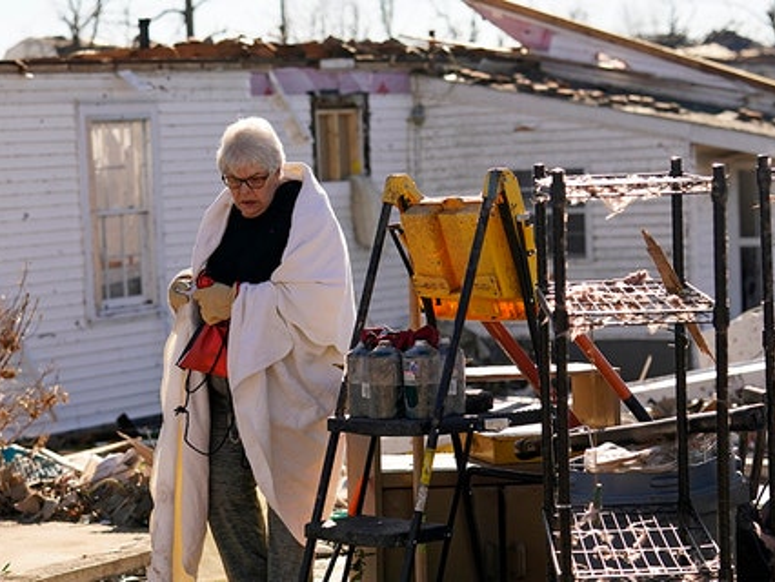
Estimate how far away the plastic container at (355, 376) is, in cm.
602.1
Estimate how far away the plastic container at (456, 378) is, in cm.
601.6
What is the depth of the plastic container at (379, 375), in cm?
595.7
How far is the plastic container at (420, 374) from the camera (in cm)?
596.1
